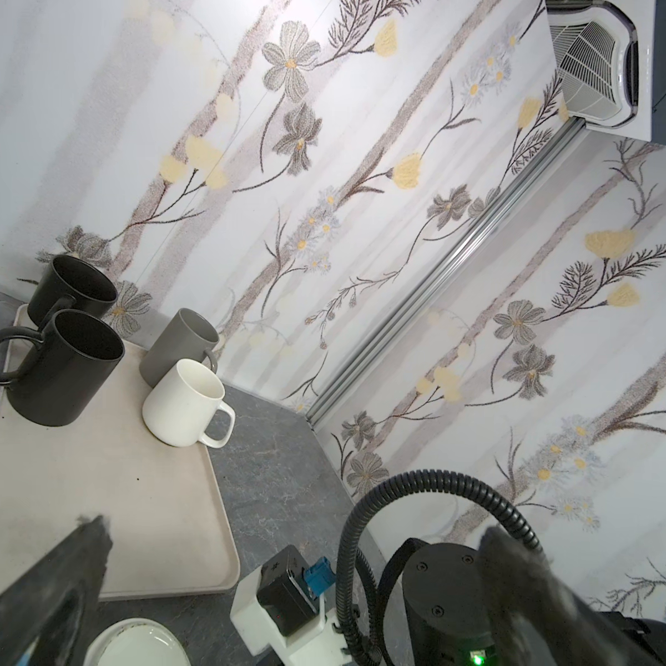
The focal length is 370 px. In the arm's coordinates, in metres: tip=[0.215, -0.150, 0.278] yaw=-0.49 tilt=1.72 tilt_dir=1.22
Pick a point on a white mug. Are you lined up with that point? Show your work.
White mug: pixel (185, 403)
Spot straight below the gripper: below the picture
Error right in the picture ≈ -0.004 m
Error up in the picture ≈ 0.383 m
Picture right, in the arm's axes = (cos(yaw), sin(yaw)) = (cos(-0.49), sin(-0.49)) = (0.882, -0.471)
Picture up, in the arm's axes = (-sin(yaw), cos(yaw)) = (0.471, 0.882)
Move = error right * picture right + error up * picture up = -0.004 * (0.882, -0.471) + 0.383 * (0.471, 0.882) = (0.177, 0.340) m
Target = tip + move = (0.215, -0.150) + (0.177, 0.340) = (0.392, 0.190) m
Length of the move = sqrt(0.177^2 + 0.340^2) = 0.383 m
Lined up (within 0.02 m)? 0.383 >= 0.02, so no
